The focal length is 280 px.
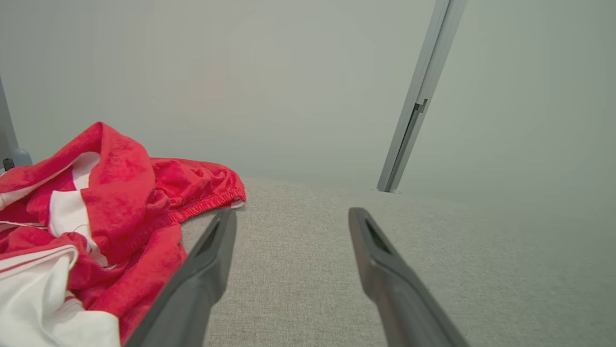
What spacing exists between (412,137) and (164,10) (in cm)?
66.7

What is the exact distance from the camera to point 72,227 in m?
0.20

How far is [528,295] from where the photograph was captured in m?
0.30

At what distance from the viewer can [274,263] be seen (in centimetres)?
27.7

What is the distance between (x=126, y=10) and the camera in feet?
1.95

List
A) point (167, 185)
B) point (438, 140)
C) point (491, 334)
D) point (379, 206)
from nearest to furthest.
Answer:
point (491, 334) → point (167, 185) → point (379, 206) → point (438, 140)

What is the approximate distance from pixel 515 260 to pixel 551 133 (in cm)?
65.7

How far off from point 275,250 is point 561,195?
1.04 m

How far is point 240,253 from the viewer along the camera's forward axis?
0.28 meters

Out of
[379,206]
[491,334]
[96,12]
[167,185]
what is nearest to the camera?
[491,334]

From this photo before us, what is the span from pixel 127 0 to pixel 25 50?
0.870ft

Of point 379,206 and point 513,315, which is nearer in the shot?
point 513,315

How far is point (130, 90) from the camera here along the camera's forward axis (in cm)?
65.6

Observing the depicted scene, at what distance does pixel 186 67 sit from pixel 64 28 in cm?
26.5

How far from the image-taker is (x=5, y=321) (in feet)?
0.38

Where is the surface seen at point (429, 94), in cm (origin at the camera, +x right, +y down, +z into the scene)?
(31.0, -20.1, 74.4)

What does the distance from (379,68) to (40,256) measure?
2.328 feet

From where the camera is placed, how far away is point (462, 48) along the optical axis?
70.5 cm

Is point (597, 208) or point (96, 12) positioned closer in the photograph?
point (96, 12)

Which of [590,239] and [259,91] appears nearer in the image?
[590,239]

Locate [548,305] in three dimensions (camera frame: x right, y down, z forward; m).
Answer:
(0.259, 0.141, 0.290)

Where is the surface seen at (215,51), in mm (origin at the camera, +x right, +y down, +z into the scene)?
(-210, -276, 650)

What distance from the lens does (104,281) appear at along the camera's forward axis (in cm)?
20.4
